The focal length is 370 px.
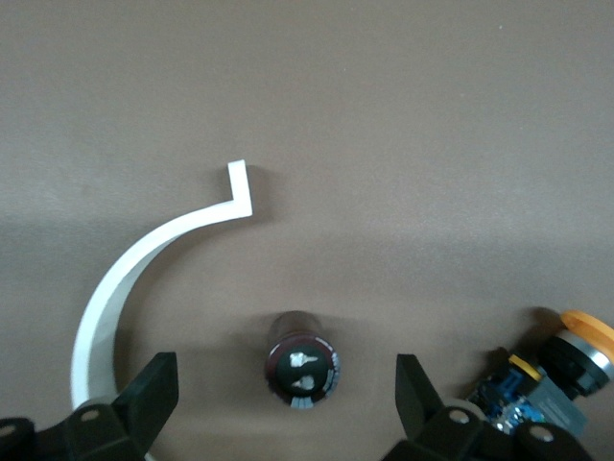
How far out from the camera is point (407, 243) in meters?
0.196

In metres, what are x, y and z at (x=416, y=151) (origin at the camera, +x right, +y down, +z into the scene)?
(0.056, -0.044, 0.196)

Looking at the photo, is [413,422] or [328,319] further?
[328,319]

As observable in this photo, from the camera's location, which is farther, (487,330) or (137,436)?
(487,330)

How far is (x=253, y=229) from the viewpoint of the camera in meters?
0.188

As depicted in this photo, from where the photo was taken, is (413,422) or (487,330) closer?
(413,422)

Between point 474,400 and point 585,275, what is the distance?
0.308 ft

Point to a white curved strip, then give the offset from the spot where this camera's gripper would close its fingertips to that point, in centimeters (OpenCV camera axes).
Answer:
(126, 279), offset (-7.0, -4.3, -0.2)

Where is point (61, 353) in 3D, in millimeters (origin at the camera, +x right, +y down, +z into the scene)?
(-122, 59, 181)

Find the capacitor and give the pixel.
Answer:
[302,371]

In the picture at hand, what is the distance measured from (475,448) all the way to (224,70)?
18.7 cm

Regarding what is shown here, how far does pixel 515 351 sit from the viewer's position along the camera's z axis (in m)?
0.201

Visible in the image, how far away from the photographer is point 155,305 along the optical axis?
0.605ft

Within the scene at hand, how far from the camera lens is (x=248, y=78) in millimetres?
189

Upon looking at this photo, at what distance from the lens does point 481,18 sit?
200mm

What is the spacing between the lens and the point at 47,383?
18.0 cm

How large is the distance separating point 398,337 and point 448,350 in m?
0.028

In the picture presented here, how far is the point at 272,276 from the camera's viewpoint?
19.0 centimetres

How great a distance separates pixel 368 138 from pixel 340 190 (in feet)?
0.102
